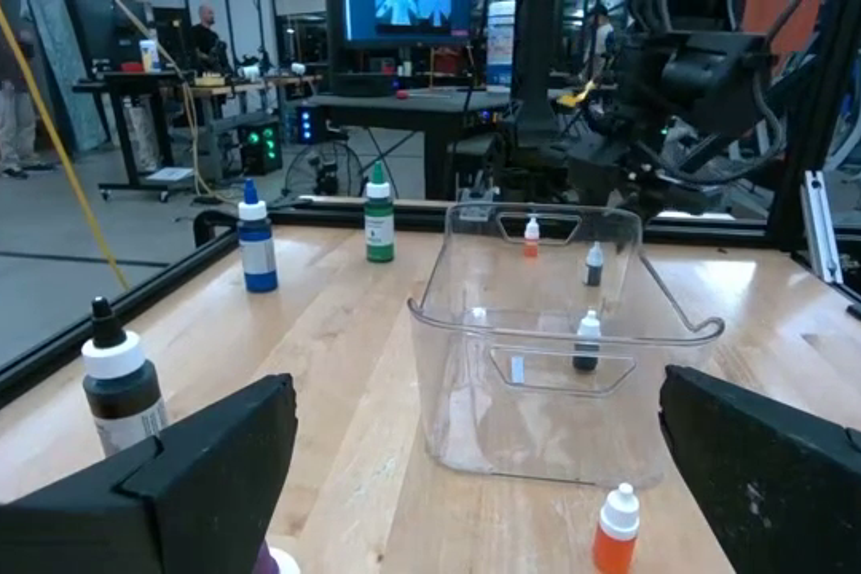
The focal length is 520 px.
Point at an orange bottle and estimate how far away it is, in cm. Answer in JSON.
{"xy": [619, 512], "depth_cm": 23.3}
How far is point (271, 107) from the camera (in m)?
4.470
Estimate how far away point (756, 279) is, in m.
0.574
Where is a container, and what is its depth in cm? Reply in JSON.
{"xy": [530, 416], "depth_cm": 27.5}
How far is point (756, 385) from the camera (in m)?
0.389
